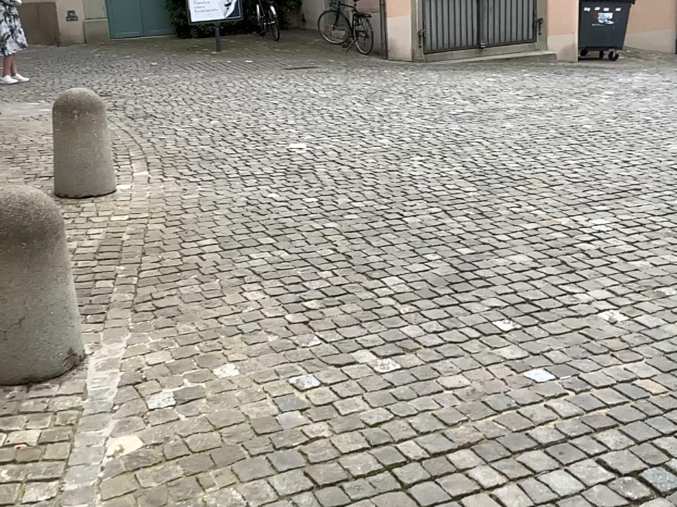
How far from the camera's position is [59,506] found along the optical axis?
8.49 ft

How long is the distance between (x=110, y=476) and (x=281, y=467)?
0.50m

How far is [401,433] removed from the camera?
293cm

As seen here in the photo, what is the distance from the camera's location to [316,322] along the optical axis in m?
3.82

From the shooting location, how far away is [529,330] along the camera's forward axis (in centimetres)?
374

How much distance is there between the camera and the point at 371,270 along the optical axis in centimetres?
443

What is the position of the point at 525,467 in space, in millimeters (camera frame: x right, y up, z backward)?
(546, -623, -2730)

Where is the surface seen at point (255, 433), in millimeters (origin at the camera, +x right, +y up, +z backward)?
(-262, -569, -2940)

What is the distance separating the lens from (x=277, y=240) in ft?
16.0

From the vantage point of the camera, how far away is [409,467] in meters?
2.73

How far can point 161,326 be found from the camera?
3.81 meters

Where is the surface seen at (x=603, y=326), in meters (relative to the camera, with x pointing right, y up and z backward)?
(1.07, -0.29, -3.77)

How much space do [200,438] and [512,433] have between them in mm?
982

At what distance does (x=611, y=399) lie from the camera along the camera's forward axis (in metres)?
3.14
